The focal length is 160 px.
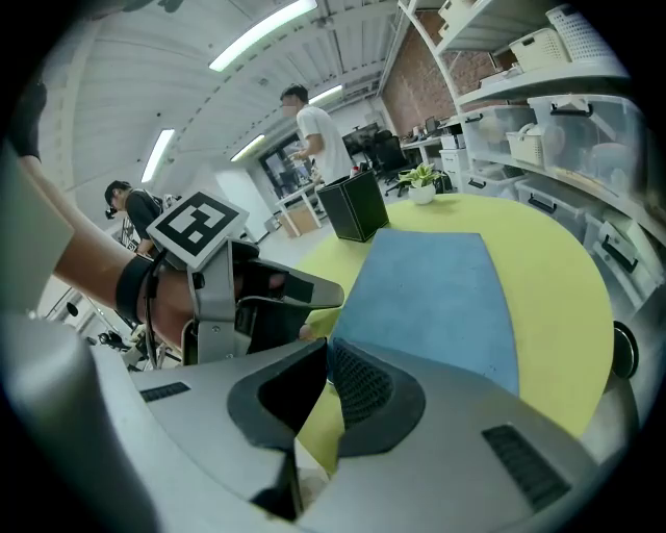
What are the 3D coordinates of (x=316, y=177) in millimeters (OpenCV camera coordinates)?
(-328, -1804, 3036)

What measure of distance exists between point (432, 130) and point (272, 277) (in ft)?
9.74

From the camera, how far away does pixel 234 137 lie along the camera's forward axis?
3177 millimetres

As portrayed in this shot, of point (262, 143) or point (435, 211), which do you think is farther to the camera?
point (262, 143)

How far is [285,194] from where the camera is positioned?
3.01 meters

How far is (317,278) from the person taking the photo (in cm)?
14.9

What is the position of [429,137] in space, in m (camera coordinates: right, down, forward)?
(1.378, -1.804, 1.684)

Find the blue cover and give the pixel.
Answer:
(438,296)

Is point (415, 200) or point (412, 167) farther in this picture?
point (412, 167)

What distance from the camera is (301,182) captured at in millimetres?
3384

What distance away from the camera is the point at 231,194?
393.9cm

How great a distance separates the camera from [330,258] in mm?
312

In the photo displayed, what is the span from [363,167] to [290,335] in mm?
303

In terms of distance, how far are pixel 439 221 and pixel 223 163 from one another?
18.935 ft

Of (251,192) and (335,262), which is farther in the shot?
(251,192)

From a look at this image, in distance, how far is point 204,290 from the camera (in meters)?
0.09

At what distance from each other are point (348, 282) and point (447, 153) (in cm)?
210.1

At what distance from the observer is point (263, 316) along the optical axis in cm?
13.5
